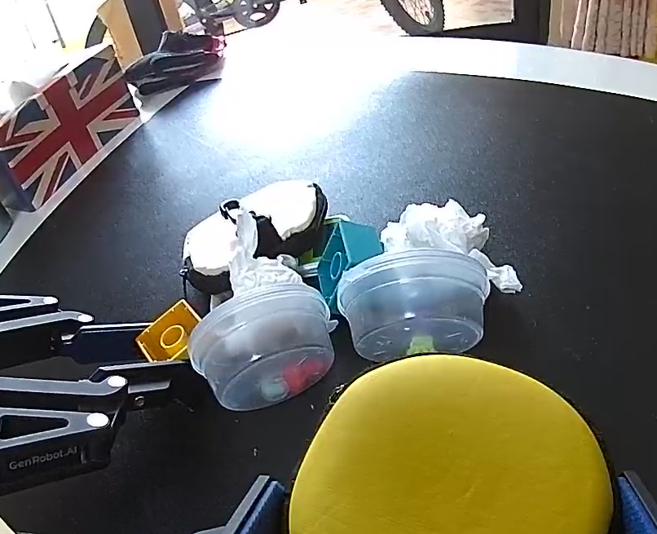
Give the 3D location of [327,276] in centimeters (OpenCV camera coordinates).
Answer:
(-0.1, 0.5, 24.1)

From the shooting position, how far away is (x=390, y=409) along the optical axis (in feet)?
0.348

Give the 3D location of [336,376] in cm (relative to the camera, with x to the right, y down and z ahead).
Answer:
(0.3, 4.7, 21.5)

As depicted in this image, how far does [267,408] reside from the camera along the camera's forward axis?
0.212m

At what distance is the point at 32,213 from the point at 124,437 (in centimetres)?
33.1

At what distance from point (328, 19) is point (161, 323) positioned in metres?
1.985

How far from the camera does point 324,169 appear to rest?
33.6 cm

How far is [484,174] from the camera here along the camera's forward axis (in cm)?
29.2

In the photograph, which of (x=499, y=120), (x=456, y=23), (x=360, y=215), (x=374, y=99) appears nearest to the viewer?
(x=360, y=215)

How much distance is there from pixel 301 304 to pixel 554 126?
0.784 ft

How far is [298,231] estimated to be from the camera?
0.821ft

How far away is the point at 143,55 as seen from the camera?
1.261m

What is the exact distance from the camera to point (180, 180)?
38.2 cm

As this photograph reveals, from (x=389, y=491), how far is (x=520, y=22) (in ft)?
5.174

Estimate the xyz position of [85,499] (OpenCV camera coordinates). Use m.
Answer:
(-0.123, 0.102, 0.203)

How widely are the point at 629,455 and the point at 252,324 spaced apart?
0.150 meters

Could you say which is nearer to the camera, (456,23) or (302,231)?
(302,231)

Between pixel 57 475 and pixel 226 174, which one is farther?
pixel 226 174

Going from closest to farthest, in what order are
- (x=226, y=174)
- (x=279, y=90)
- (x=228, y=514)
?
(x=228, y=514)
(x=226, y=174)
(x=279, y=90)

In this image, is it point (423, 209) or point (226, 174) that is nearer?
point (423, 209)

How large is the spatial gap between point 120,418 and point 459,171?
23.3cm

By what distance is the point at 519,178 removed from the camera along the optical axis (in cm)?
28.3

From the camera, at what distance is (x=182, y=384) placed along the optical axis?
21.1 centimetres
